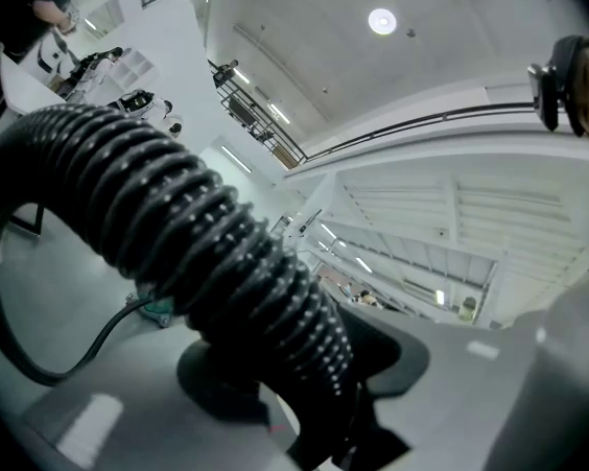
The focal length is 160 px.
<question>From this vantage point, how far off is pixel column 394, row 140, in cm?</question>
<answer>146.3</answer>
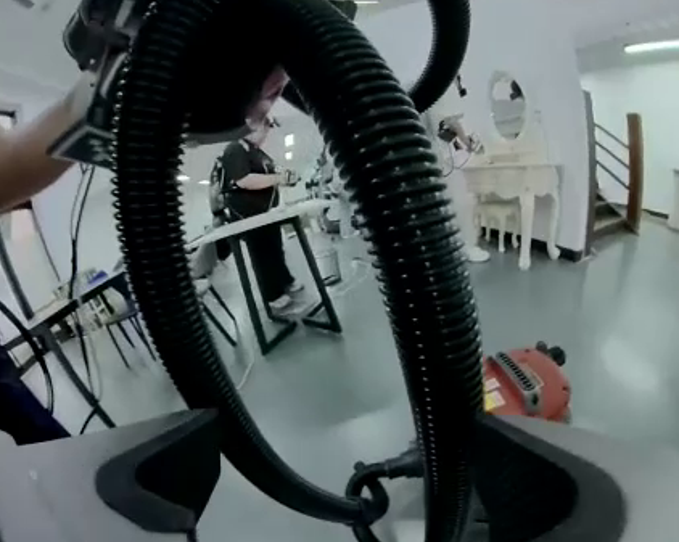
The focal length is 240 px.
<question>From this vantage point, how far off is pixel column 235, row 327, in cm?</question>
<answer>184.2</answer>
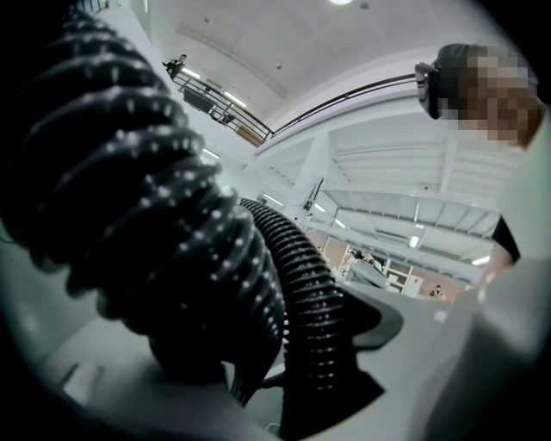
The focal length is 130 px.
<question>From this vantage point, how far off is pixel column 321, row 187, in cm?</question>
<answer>145.2</answer>
